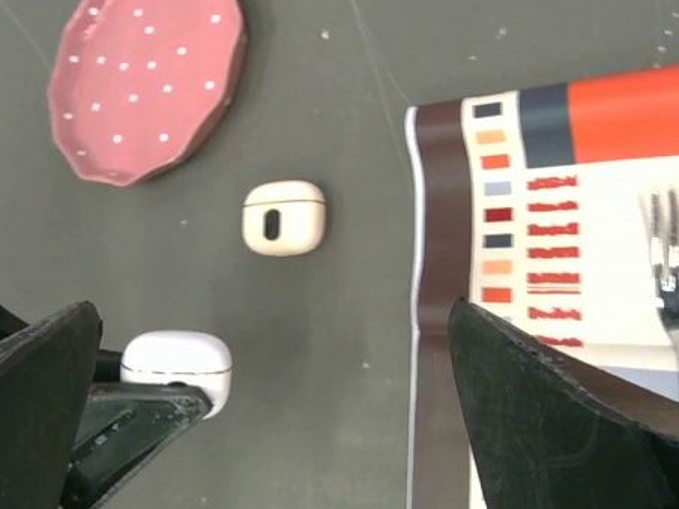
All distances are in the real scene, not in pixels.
Question: For the log: distance between pixel column 141, row 275 and pixel column 579, row 150? A rough figure will do.
Answer: 0.30 m

Question: In this picture, how far from the camera is pixel column 2, row 72? A rough figure will do.
Answer: 0.55 m

Question: Distance of pixel column 262, row 421 relative to pixel column 211, row 96? A rough figure will do.
Answer: 0.22 m

Question: What distance is pixel column 211, row 96 from the camera at? A rough figure will do.
Answer: 0.40 m

Question: Estimate the distance from the camera to pixel column 579, row 150. A rough figure will do.
Answer: 0.29 m

Question: Where along the depth axis is pixel column 224, row 484, counting from the camera? A rough figure will do.
Answer: 0.37 m

Question: How far off is pixel column 47, row 86 from pixel column 224, row 484? A rough figure will do.
Answer: 0.38 m

